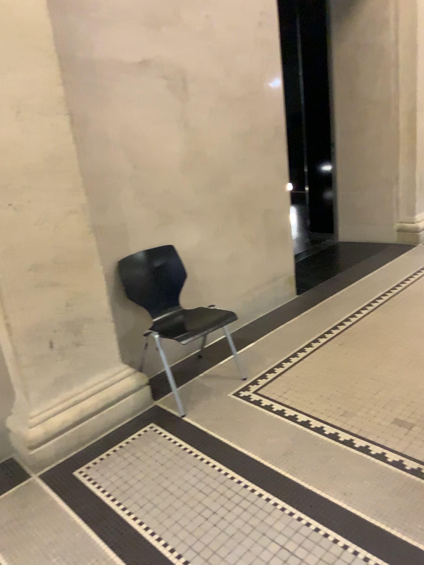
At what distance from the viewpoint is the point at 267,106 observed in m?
3.42

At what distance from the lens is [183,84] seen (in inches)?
113

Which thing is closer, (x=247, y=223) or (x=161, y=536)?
(x=161, y=536)

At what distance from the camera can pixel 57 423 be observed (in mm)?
2344

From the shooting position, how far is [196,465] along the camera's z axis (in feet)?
7.15

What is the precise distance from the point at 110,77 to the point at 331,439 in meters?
2.17

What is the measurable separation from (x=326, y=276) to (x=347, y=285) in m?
0.38

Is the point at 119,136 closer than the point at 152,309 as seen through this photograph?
Yes

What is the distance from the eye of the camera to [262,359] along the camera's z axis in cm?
305

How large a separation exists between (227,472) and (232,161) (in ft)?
6.75

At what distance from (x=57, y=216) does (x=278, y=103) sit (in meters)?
2.03

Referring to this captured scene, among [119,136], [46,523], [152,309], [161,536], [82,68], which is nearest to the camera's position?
[161,536]

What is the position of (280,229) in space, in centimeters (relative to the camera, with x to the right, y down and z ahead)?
(54, -41, 376)

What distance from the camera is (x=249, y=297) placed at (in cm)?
363

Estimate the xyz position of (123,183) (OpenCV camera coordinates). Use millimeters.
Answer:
(-509, -558, 2676)

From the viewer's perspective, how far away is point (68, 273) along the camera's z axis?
233cm

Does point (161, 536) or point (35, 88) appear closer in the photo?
point (161, 536)

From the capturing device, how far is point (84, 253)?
7.79 ft

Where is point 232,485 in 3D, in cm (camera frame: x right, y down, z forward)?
(8, 89, 203)

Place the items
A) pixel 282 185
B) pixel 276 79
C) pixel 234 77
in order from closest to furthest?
pixel 234 77 < pixel 276 79 < pixel 282 185

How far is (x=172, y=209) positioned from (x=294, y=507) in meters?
1.84

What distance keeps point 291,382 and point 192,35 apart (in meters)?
2.17

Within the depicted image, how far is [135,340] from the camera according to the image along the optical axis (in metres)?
2.83
